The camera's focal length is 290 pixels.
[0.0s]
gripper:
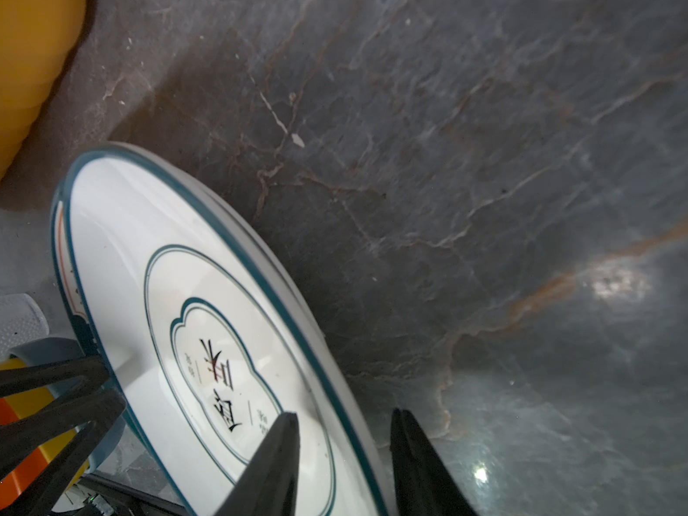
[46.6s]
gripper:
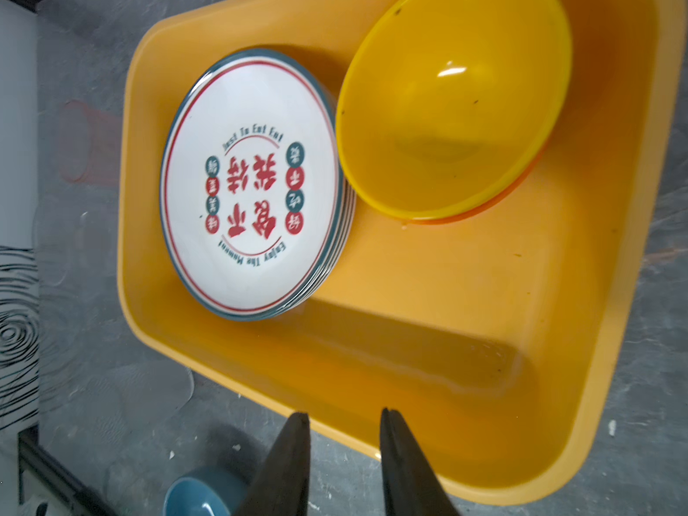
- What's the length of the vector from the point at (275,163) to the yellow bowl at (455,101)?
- 14.0 cm
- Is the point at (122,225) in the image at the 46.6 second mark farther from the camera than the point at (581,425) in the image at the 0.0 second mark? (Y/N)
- Y
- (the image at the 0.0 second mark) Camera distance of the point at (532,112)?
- 7.5 cm
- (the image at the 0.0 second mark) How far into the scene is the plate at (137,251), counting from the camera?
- 14.0 cm
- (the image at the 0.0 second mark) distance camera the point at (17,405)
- 19.9 cm
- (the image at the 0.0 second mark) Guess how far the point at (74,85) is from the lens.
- 15.4 cm
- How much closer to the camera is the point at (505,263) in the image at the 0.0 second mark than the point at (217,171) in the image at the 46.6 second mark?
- 18.1 cm
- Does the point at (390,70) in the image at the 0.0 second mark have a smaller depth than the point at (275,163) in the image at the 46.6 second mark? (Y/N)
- Y
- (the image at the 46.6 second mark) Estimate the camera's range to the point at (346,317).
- 24.5 cm
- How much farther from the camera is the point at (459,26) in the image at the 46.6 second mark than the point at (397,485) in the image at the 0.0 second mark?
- 6.6 cm
